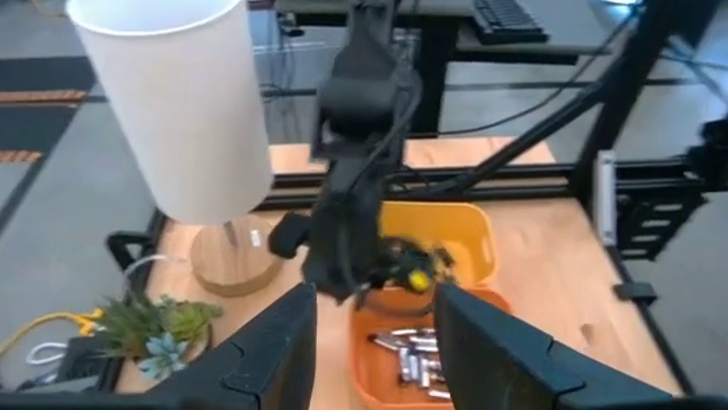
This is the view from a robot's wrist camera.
How far off is pixel (702, 120) from whoever took this picture? Tell me briefly.
Answer:
Estimated at 2.467 meters.
Camera-to-pixel (217, 145) range? Tell me briefly.
Answer:
The depth is 0.459 meters.
Let me know the depth of pixel (341, 17). Tell me briefly.
Answer:
The camera is 1.060 meters from pixel (341, 17).
what is distance of pixel (566, 207) to the camera
Tell me briefly.
Answer:
It's about 0.812 meters away.
is pixel (524, 22) nearer to camera compared to pixel (56, 188)
Write 1 for yes and 0 for no.
Answer:
1
